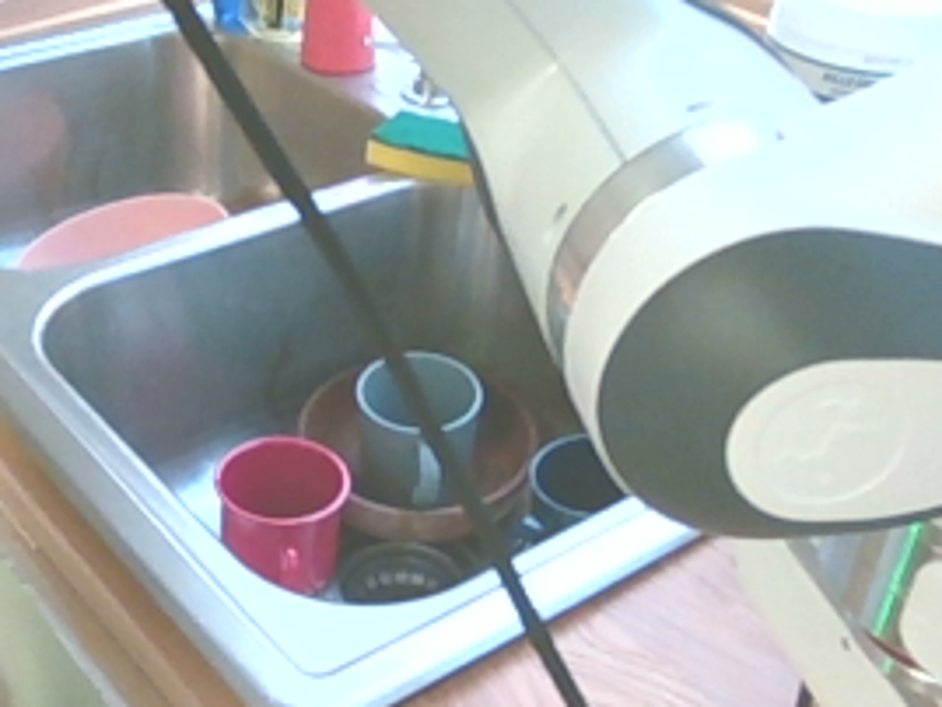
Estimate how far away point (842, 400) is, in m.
0.297
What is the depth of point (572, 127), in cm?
36.6
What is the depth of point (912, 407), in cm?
29.8
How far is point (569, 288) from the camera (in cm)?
33.6
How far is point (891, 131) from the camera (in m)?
0.304
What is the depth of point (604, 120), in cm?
35.7
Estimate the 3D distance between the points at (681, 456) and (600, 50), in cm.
12.8
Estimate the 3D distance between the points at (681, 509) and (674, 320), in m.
0.049
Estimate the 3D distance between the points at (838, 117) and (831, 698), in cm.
22.7
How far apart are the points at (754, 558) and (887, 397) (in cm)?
22.0
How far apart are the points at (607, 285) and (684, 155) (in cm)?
3.7
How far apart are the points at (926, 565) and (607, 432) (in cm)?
11.1
